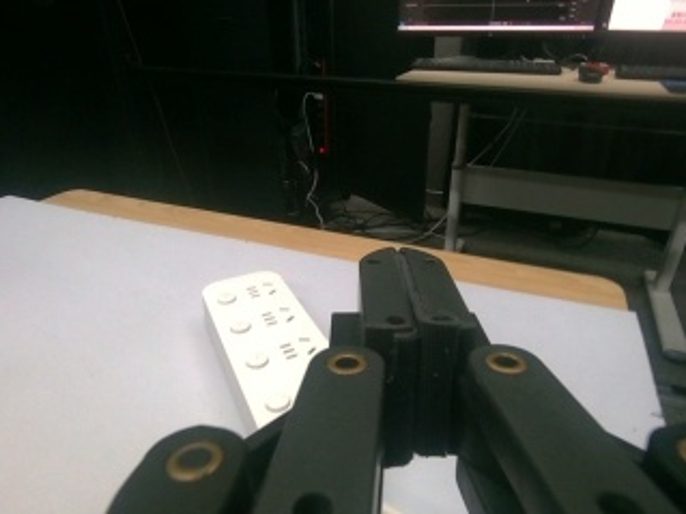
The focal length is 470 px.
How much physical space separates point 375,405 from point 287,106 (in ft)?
6.646

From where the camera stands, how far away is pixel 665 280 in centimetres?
159.7

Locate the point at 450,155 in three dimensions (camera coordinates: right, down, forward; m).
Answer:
(0.482, -0.453, 2.088)

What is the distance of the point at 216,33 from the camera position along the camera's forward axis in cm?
155.7

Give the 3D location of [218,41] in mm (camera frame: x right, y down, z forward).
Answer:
(-422, -729, 1575)

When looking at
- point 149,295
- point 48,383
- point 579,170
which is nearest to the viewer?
point 48,383

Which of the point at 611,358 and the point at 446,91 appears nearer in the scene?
the point at 611,358

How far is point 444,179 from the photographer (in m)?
2.149

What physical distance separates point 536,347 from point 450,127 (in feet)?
6.011

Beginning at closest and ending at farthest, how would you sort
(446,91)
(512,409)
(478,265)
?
1. (512,409)
2. (478,265)
3. (446,91)

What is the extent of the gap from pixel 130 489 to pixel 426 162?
6.799 feet

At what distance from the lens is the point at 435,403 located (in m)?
0.079

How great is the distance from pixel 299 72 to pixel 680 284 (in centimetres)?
176.2

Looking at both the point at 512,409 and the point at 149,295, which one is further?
the point at 149,295

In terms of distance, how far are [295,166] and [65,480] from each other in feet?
6.299

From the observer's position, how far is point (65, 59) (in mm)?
1378

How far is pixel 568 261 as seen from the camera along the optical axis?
1.922 m

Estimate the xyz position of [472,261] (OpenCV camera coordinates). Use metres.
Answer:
(0.151, 0.005, 0.547)

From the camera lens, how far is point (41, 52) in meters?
1.308

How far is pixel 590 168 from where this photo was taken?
1.973 m

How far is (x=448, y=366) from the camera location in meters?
0.078

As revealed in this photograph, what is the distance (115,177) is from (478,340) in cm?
176.1

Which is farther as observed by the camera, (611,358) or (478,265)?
(478,265)
